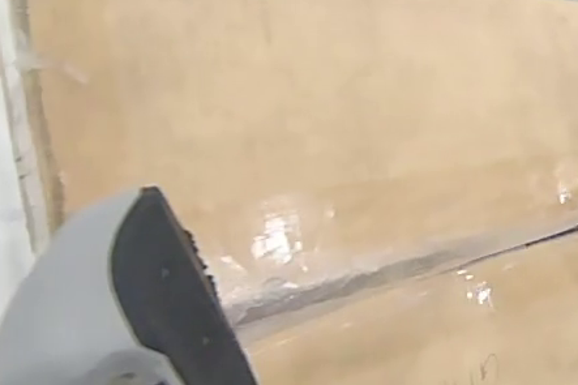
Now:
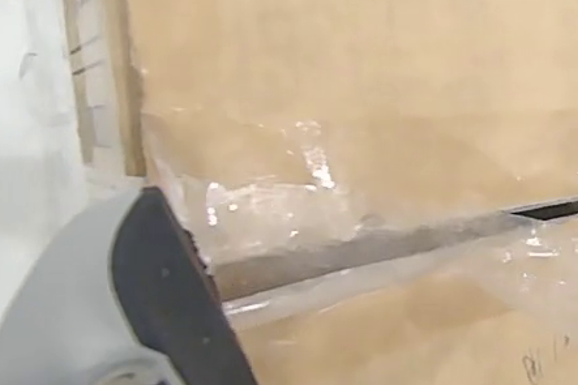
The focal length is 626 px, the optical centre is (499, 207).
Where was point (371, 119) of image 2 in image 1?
[268, 196]
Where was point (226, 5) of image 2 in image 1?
[132, 116]
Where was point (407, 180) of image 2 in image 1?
[307, 244]
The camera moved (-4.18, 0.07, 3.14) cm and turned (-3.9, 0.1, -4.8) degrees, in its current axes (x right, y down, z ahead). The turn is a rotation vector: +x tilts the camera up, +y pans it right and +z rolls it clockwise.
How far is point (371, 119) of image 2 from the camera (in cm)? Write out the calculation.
Match in image 1: (268, 196)
Lens distortion: small
Corrected for the turn = (268, 196) rotated by (3.9, -0.1, 4.8) degrees = (269, 134)
Disparity in x = 269 − 371 = -102 px
Pixels from centre = 269 − 499 = -230 px
Depth = (focal length × move right − pixels from centre × move ahead) ÷ disparity = (626 × (-4.18) − (-230) × 3.14) ÷ (-102) = (-2616.68 − (-722.2)) ÷ (-102) = -1894.48 ÷ (-102) = 18.6 cm
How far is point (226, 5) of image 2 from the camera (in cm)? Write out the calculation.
Match in image 1: (132, 116)
Lens distortion: too large to triangulate
Depth by eye ≈ 15.5 cm
